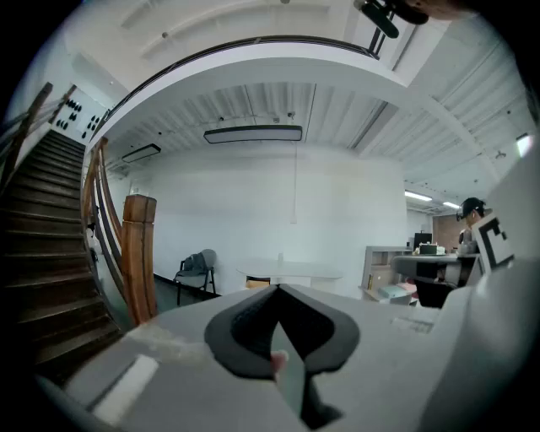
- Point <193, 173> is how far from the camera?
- 1.86m.
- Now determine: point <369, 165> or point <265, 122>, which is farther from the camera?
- Point <369, 165>.
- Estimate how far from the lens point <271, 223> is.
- 1.69m.
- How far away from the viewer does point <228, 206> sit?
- 1.76m.
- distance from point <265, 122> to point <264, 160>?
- 0.53m.
